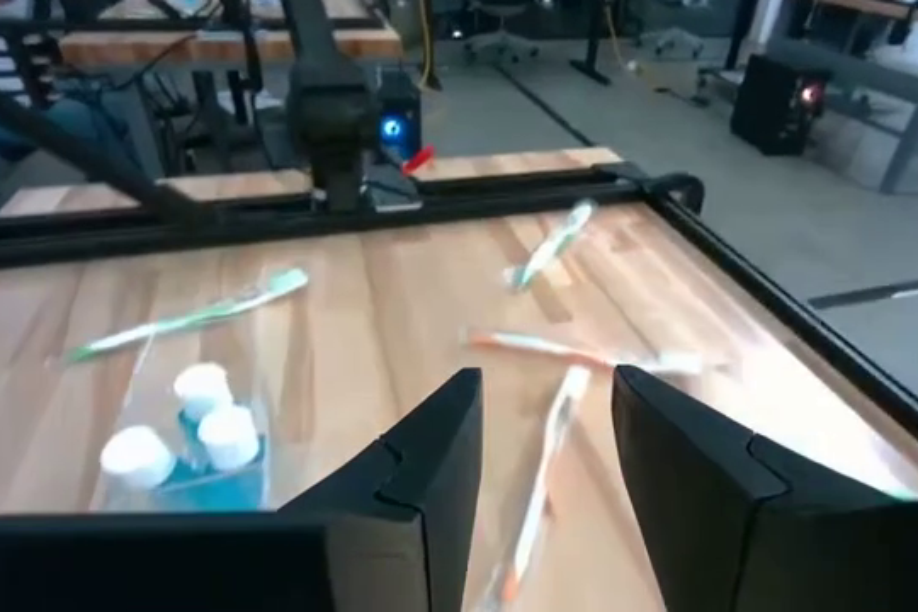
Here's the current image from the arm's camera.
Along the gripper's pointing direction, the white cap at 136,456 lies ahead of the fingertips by 0.106m.
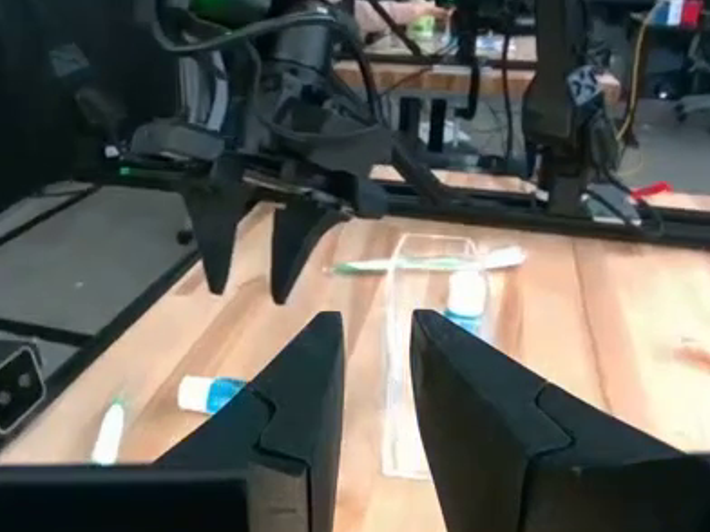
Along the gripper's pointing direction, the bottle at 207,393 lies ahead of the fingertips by 0.242m.
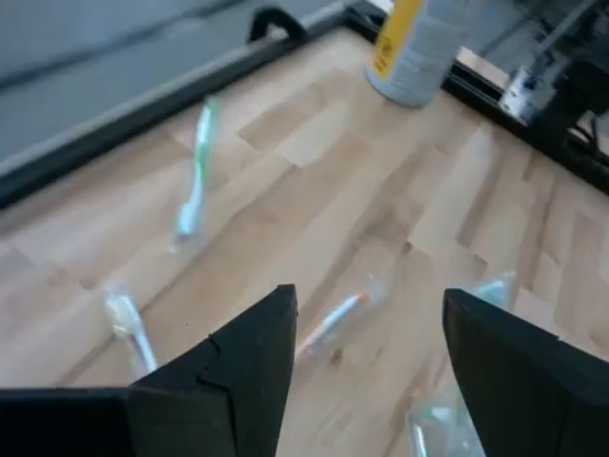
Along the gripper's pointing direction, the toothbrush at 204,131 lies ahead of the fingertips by 0.331m.
